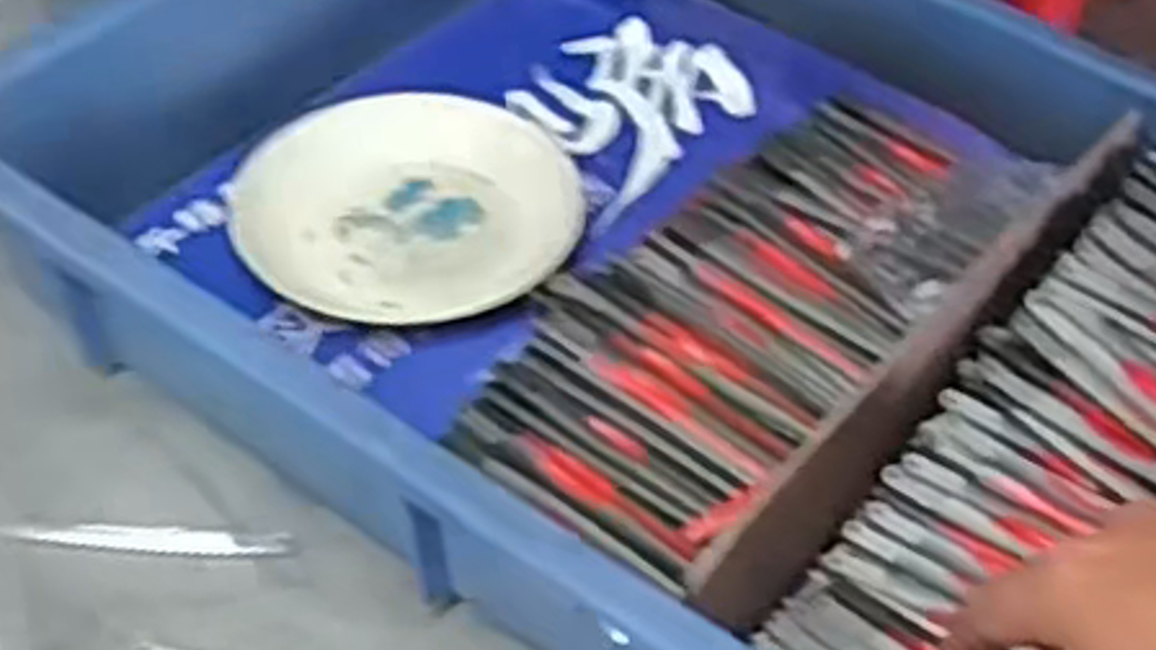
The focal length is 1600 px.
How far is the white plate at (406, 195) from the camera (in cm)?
57.4
